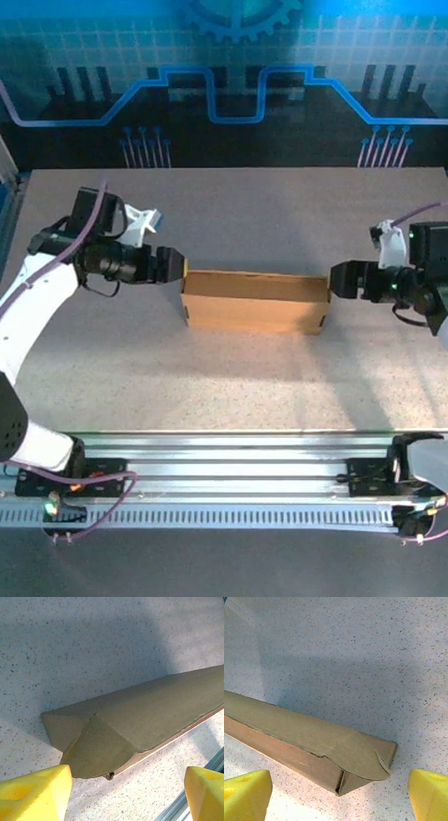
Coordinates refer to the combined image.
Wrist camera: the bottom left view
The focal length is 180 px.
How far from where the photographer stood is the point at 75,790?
280 mm

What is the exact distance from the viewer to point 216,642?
52.8cm

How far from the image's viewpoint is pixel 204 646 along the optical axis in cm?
49.1

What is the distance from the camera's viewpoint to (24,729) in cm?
25.1

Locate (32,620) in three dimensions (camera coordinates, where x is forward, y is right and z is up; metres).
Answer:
(0.266, -0.113, 0.126)

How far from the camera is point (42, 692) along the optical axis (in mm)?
266

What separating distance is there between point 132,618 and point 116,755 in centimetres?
33.1

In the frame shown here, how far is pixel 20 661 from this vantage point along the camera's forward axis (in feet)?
0.834

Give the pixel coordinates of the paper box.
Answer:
(162, 709)

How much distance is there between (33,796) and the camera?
0.064 m

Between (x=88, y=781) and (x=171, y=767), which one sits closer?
(x=88, y=781)

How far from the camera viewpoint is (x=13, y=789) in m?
0.074

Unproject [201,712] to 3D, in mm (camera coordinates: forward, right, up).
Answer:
(136, 70, -2)

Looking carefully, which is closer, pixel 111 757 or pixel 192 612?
pixel 111 757

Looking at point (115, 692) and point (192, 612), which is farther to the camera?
point (192, 612)

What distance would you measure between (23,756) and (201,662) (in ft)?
1.544

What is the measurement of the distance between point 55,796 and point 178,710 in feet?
0.343

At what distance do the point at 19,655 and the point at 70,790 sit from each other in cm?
22.2
